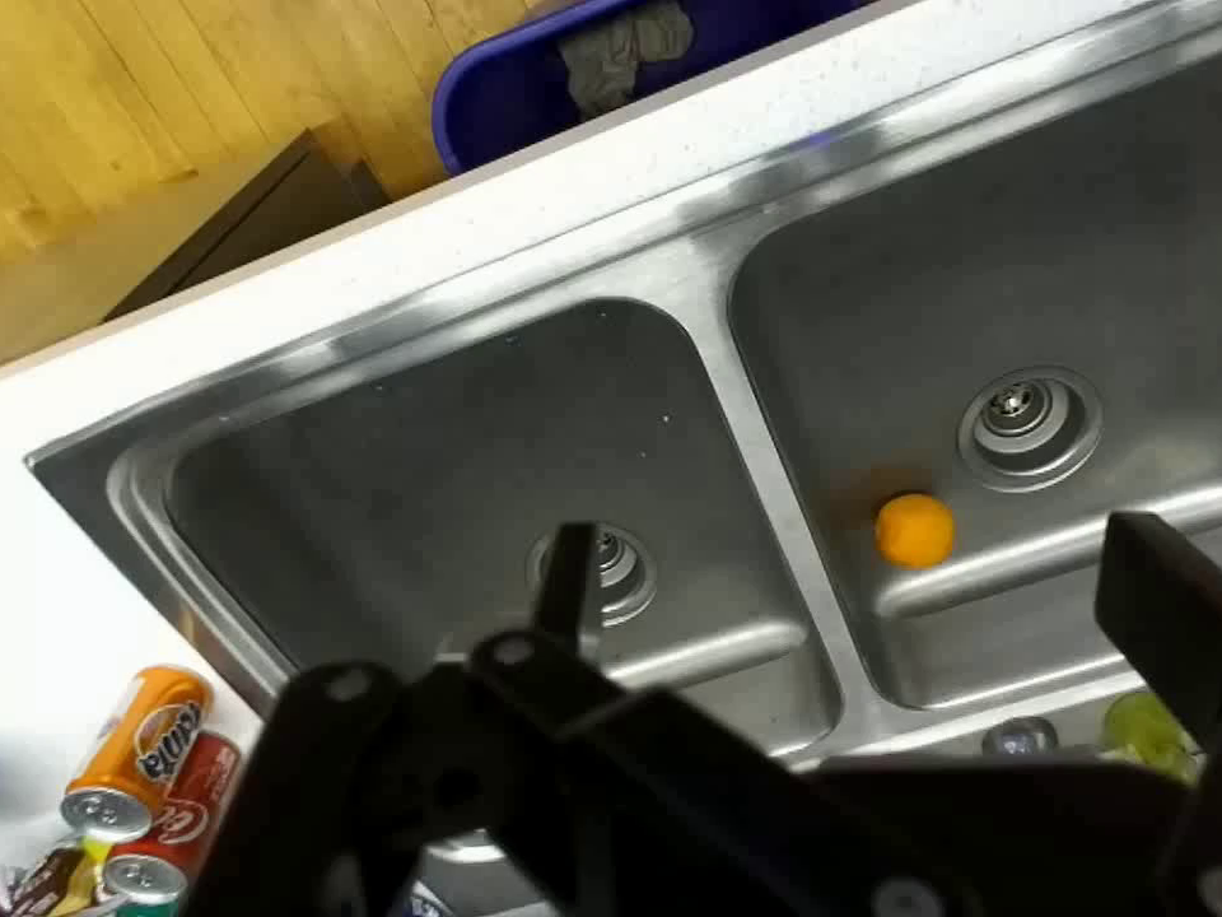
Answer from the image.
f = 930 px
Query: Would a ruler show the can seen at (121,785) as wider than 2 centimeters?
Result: Yes
